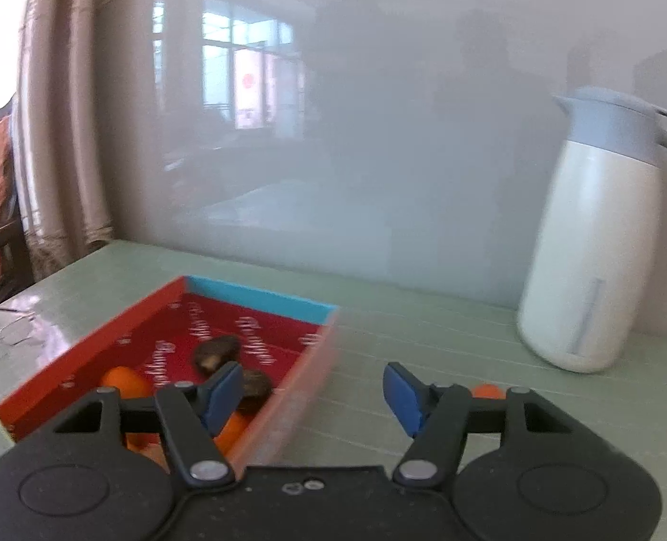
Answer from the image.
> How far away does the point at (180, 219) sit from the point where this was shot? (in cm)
58.0cm
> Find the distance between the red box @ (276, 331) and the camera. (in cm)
31.8cm
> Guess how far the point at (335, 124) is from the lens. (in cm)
42.2cm
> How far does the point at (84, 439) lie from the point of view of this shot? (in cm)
5.3cm
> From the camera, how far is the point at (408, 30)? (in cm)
34.2cm
